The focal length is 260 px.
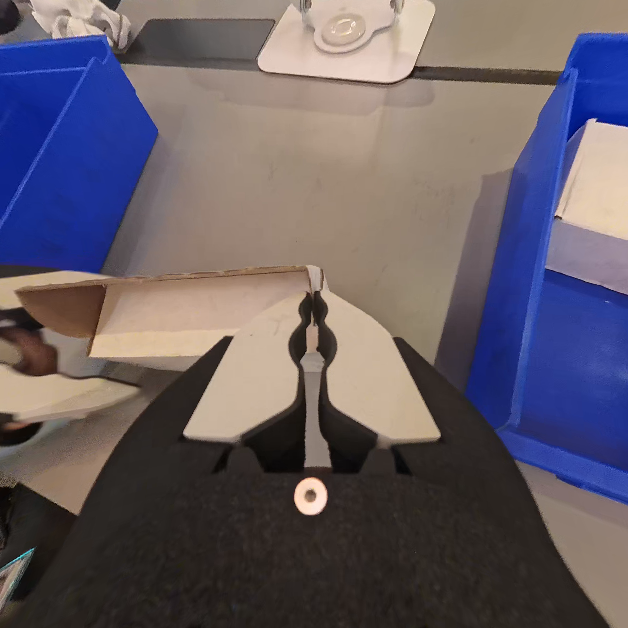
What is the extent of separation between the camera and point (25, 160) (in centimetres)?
38.0

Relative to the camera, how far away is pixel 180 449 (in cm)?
6.0

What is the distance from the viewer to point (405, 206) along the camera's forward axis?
28.7 cm

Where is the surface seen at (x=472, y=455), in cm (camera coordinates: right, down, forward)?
(3.6, 3.2, 6.0)

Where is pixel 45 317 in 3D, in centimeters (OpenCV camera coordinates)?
(-17.1, 0.2, 16.7)

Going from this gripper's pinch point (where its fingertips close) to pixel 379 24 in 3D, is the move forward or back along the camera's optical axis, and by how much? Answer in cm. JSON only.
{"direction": "forward", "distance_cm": 22.7}

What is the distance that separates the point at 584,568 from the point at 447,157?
1.215ft

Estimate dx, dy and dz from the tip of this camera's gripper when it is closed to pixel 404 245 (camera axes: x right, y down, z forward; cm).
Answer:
(9.4, -6.2, 13.0)

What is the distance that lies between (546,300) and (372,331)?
22.9 centimetres

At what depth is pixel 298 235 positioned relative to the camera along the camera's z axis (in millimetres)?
296

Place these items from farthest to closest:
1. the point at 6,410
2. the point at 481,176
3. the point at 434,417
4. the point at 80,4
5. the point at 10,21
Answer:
the point at 10,21
the point at 80,4
the point at 481,176
the point at 6,410
the point at 434,417

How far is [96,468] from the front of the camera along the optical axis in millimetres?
250

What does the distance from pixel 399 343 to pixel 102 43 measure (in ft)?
1.475

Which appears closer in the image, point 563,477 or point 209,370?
point 209,370

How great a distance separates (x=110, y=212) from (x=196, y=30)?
1.245ft

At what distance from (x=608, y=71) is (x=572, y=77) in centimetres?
5.5

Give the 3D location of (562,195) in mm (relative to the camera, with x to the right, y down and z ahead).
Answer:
(192, -91, 204)

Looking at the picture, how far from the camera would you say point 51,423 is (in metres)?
0.271

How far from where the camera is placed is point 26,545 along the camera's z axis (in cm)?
29.8

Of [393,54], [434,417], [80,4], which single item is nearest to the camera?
[434,417]

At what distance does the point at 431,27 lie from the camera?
363mm

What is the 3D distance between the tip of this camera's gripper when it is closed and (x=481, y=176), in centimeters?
26.7

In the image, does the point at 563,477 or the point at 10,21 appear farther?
the point at 10,21

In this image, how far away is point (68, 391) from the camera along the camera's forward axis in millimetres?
157

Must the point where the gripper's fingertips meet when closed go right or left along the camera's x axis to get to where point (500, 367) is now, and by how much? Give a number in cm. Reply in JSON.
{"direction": "right", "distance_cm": 11.4}

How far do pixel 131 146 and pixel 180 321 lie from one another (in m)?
0.320

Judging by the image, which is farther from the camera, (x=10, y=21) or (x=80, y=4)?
(x=10, y=21)
